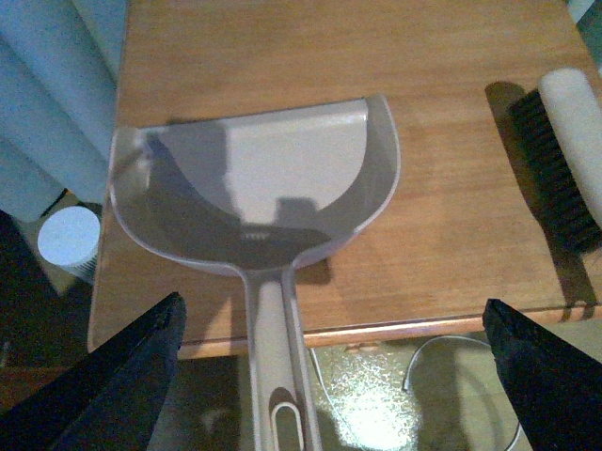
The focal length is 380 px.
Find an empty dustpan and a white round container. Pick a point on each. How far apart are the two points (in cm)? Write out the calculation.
Empty dustpan: at (255, 188), depth ≈ 32.9 cm
White round container: at (69, 240), depth ≈ 66.4 cm
Gap in the image plane ≈ 37.6 cm
Depth gap = 66.4 - 32.9 = 33.5 cm
Straight-line distance = sqrt(gap in the image plane^2 + depth gap^2) = sqrt(37.6^2 + 33.5^2) = 50.4 cm
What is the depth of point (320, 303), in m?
0.290
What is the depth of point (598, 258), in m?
0.299
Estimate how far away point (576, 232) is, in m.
0.282
